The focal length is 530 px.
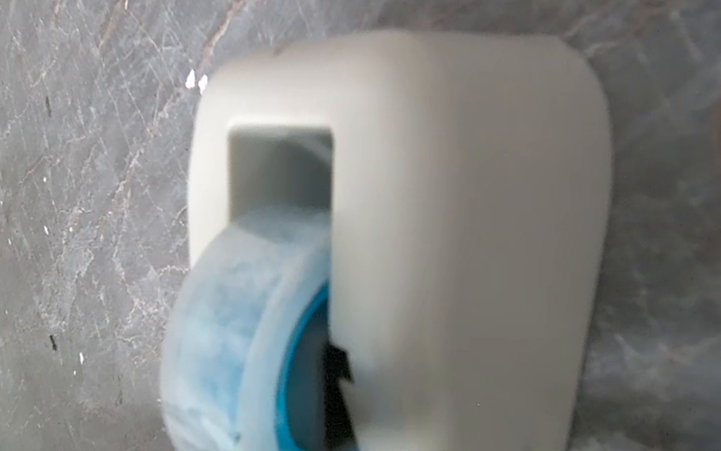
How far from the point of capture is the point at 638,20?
0.091 meters

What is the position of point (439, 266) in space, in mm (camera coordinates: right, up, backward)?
(9, -5, -65)

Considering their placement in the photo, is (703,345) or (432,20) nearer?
(703,345)

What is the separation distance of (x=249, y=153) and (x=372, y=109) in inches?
0.94

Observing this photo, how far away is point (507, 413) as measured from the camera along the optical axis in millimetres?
82

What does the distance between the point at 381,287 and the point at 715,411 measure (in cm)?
6.1

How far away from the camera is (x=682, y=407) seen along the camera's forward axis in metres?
0.092

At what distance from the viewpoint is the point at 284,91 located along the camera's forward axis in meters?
0.074

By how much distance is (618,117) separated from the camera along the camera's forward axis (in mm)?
94

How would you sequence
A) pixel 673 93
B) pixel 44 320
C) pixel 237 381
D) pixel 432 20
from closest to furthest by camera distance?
pixel 237 381 < pixel 673 93 < pixel 432 20 < pixel 44 320

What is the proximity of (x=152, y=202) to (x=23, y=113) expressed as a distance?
0.143 metres

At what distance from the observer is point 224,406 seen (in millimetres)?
65

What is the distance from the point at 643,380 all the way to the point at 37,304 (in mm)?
316

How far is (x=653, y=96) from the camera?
3.58 inches

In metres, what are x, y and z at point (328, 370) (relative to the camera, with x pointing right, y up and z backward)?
(-0.005, -0.019, -0.074)

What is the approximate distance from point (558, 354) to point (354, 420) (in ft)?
0.121

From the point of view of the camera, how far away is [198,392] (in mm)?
69

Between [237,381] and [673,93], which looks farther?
[673,93]

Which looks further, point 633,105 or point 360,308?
point 633,105

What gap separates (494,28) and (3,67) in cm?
30.0

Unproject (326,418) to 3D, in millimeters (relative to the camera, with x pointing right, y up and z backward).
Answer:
(-5, -26, -76)

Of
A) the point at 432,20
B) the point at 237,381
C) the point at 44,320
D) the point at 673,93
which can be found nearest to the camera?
the point at 237,381

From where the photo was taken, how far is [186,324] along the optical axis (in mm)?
73
